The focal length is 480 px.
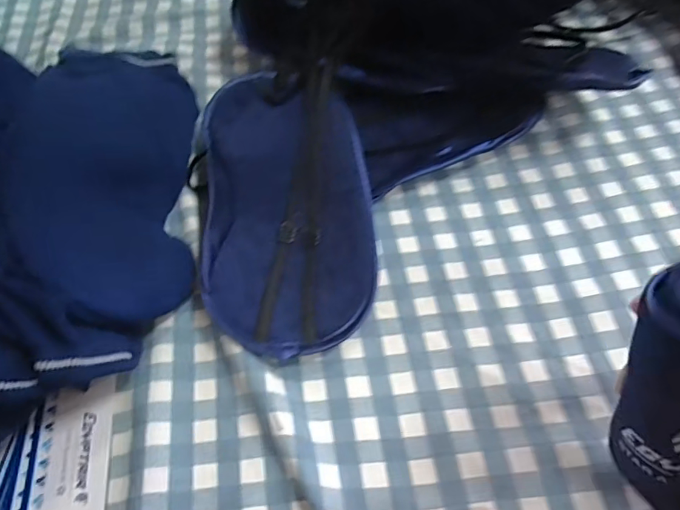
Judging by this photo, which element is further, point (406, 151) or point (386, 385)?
point (406, 151)

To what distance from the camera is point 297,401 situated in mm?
216

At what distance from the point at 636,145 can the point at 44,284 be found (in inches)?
12.78

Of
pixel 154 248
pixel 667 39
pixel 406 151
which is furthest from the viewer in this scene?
pixel 667 39

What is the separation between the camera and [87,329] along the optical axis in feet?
0.63

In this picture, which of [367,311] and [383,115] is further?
[383,115]

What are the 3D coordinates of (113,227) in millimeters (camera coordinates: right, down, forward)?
(-112, -14, 230)

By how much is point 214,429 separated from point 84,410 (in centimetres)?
6.1

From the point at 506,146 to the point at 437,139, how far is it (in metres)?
0.04

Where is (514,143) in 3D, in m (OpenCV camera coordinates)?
(0.105, -0.068, 0.299)

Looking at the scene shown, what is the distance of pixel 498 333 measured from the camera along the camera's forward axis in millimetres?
236

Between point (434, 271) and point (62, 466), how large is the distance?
0.639 ft

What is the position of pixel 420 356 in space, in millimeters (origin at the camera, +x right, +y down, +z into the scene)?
(37, 47, 229)

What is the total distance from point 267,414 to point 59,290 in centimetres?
10.0

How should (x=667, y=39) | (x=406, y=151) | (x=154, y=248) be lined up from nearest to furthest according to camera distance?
(x=154, y=248)
(x=406, y=151)
(x=667, y=39)

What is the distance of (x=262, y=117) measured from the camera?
289 millimetres

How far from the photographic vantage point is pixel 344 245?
25.5cm

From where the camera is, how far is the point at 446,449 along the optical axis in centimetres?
20.8

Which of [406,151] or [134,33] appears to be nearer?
[406,151]

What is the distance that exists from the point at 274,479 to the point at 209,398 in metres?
0.05

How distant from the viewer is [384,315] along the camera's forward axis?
9.47 inches

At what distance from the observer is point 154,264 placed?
0.792 feet

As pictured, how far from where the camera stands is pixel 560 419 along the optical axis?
21.5 cm
